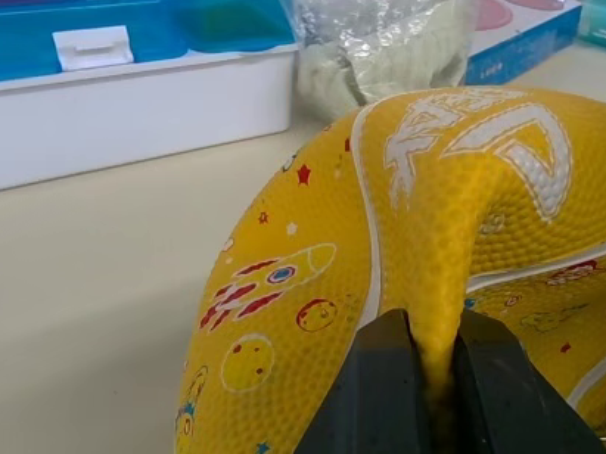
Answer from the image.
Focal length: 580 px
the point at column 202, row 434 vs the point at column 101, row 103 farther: the point at column 101, row 103
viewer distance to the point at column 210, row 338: 5.0 in
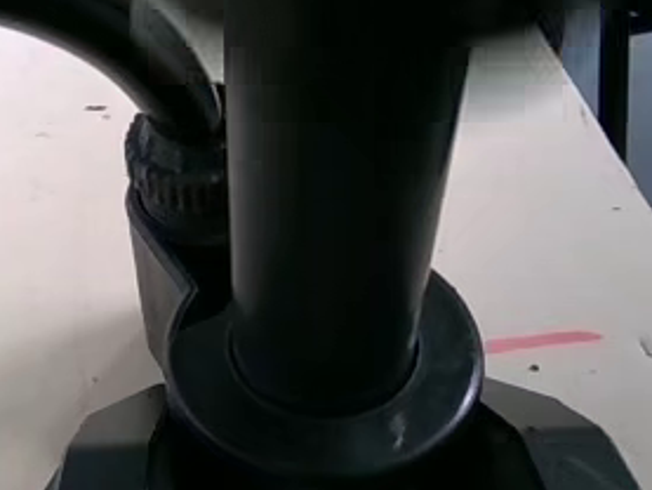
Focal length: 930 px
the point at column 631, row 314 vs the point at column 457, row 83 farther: the point at column 631, row 314
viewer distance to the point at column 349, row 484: 2.8 in
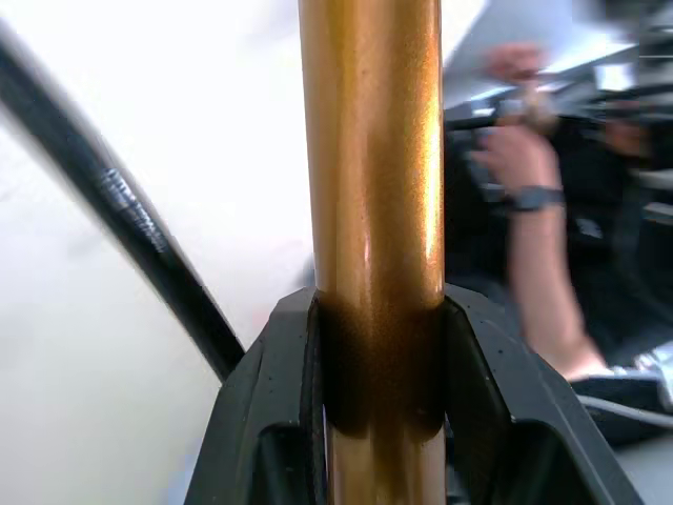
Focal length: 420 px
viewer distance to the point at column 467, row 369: 2.7 in
